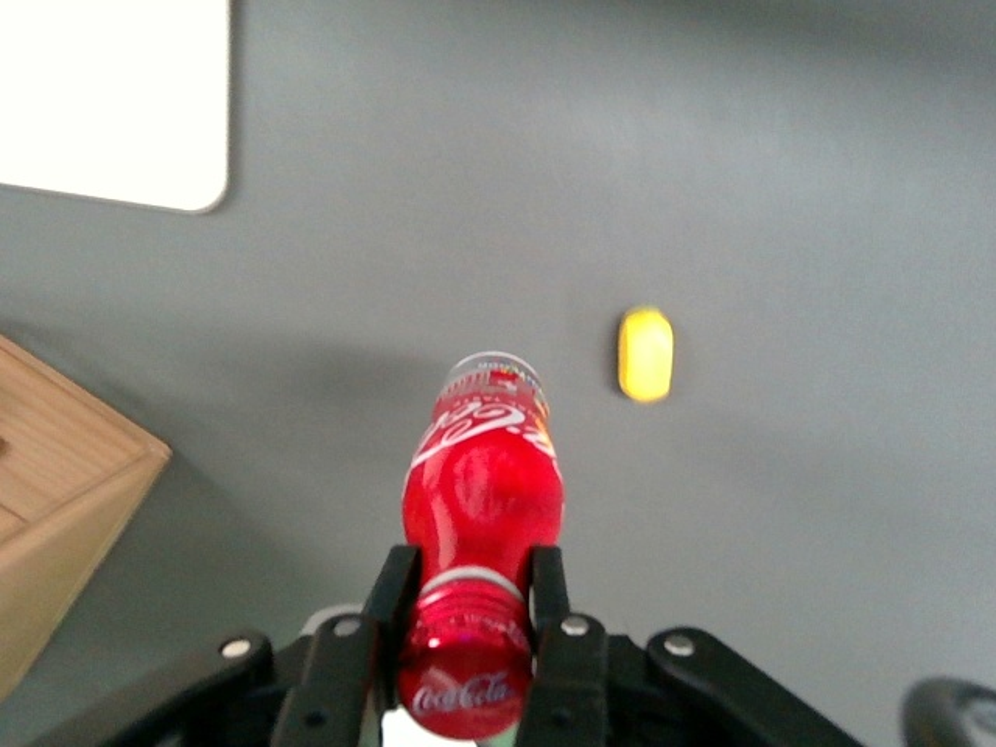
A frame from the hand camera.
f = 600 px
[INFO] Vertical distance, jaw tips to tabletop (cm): 40.8
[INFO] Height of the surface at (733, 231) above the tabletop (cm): 0.0
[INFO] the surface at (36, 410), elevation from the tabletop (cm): 5.8
